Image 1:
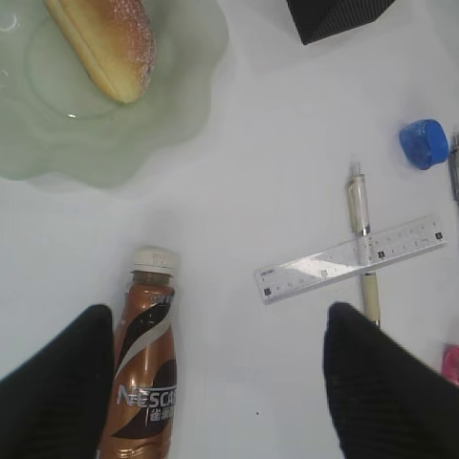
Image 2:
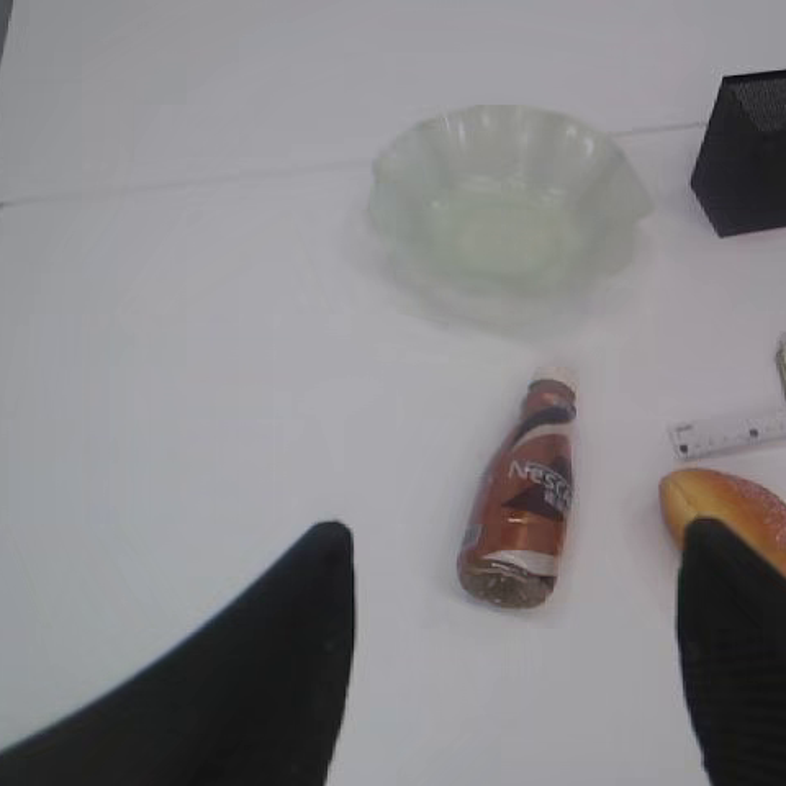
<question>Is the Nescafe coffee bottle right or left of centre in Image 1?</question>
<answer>left</answer>
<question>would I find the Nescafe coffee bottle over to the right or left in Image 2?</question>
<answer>right</answer>
